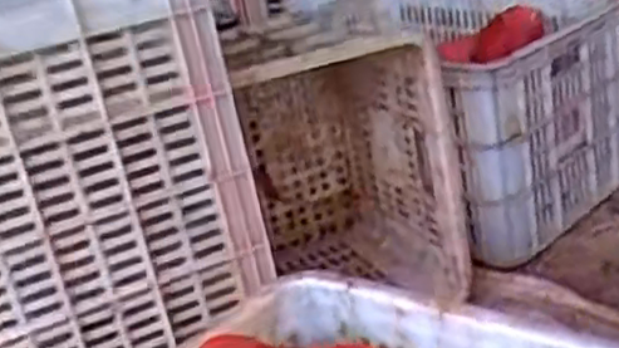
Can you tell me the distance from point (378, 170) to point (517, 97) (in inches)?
8.53

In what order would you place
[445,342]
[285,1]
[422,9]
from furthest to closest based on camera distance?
[285,1] > [422,9] > [445,342]

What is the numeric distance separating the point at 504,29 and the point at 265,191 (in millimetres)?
431

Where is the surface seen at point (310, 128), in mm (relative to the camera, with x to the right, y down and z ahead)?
(3, -64, 1242)

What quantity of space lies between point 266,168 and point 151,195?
40.0cm

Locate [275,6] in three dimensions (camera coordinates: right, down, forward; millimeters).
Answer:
(-67, -331, 1738)

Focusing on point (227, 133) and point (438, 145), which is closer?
point (227, 133)

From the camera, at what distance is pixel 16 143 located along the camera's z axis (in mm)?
788

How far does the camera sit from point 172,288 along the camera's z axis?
88.2 cm

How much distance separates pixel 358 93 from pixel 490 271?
0.305 m

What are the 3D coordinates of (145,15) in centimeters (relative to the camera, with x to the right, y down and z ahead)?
(-14.4, -14.1, 79.2)

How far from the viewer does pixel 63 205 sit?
2.698 ft

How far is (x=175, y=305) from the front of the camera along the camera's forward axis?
0.888m

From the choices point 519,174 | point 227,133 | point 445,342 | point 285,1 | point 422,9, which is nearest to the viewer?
point 445,342

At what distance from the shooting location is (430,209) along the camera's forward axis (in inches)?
42.35

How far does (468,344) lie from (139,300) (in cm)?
39.2

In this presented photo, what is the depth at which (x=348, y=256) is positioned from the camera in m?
1.227

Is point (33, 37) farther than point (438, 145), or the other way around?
point (438, 145)

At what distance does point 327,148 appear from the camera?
126.1 cm

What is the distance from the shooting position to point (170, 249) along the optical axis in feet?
2.862

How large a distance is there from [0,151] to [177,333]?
248 millimetres

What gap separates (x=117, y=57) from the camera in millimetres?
799
